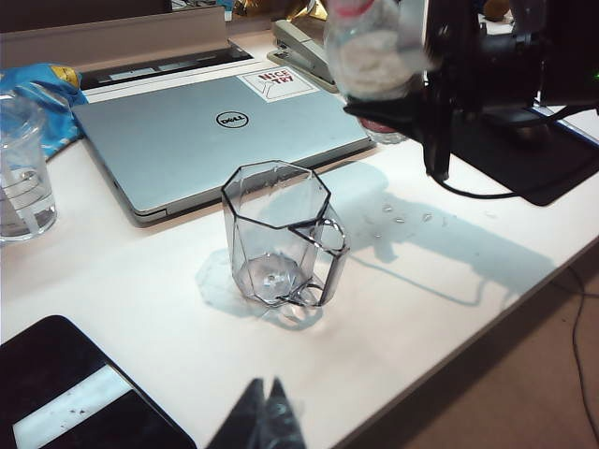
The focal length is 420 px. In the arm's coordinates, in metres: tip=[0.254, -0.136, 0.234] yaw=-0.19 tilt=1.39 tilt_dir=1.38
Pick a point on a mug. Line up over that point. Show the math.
Mug: pixel (280, 233)
Going straight down, the gripper lands: below the picture
Gap right in the picture ≈ -0.007 m
Gap up in the picture ≈ 0.174 m
Picture right, in the arm's axes = (cos(yaw), sin(yaw)) = (cos(-0.19), sin(-0.19)) = (0.982, -0.189)
Picture up, in the arm's axes = (-sin(yaw), cos(yaw)) = (0.189, 0.982)
Move = gap right · picture right + gap up · picture up = -0.007 · (0.982, -0.189) + 0.174 · (0.189, 0.982) = (0.026, 0.172) m
Target = tip + move = (0.254, -0.136) + (0.026, 0.172) = (0.280, 0.036) m
Distance to move = √(0.026² + 0.172²) = 0.174 m
Lined up already (within 0.02 m)? 0.174 ≥ 0.02, so no
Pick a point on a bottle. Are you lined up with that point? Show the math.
Bottle: pixel (371, 50)
Going straight down, the gripper lands: below the picture
Gap right in the picture ≈ 0.052 m
Gap up in the picture ≈ 0.273 m
Picture right, in the arm's axes = (cos(yaw), sin(yaw)) = (cos(-0.19), sin(-0.19)) = (0.982, -0.189)
Picture up, in the arm's axes = (-sin(yaw), cos(yaw)) = (0.189, 0.982)
Move = gap right · picture right + gap up · picture up = 0.052 · (0.982, -0.189) + 0.273 · (0.189, 0.982) = (0.103, 0.258) m
Target = tip + move = (0.254, -0.136) + (0.103, 0.258) = (0.357, 0.122) m
Distance to move = √(0.103² + 0.258²) = 0.278 m
Lined up (within 0.02 m)? 0.278 ≥ 0.02, so no
